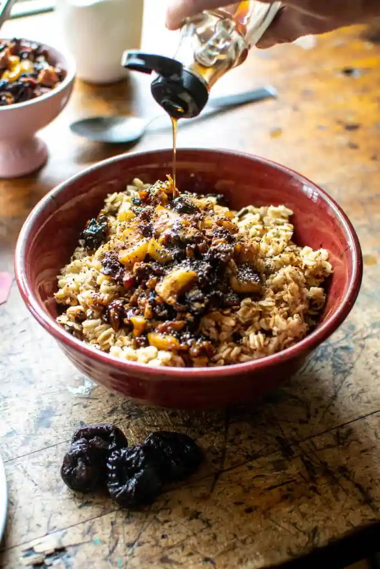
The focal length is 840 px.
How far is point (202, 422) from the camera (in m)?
0.432
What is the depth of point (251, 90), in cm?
71.1
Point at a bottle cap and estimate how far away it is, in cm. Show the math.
Location: (169, 83)
Opposite edges: (126, 51), (202, 109)
Size in the image = √((202 - 126)² + (109 - 51)²) = 96 px
True size ≈ 4.5 cm
Distance = focal length · true size / size in the image = 840 · 4.5 / 96 = 39.4 cm
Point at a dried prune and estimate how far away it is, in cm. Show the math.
Location: (133, 477)
Opposite edges: (127, 448), (138, 505)
Size in the image = √((138 - 127)² + (505 - 448)²) = 58 px
True size ≈ 2.8 cm
Distance = focal length · true size / size in the image = 840 · 2.8 / 58 = 40.6 cm
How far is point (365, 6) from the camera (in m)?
0.473
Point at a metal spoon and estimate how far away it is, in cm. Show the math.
Location: (140, 125)
Opposite edges: (75, 133), (275, 93)
Size in the image = √((275 - 75)² + (133 - 93)²) = 204 px
True size ≈ 15.4 cm
Distance = focal length · true size / size in the image = 840 · 15.4 / 204 = 63.4 cm
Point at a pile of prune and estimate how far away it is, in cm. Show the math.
Location: (128, 463)
Opposite edges: (62, 464), (201, 460)
Size in the image = √((201 - 62)² + (464 - 460)²) = 139 px
True size ≈ 6.7 cm
Distance = focal length · true size / size in the image = 840 · 6.7 / 139 = 40.5 cm
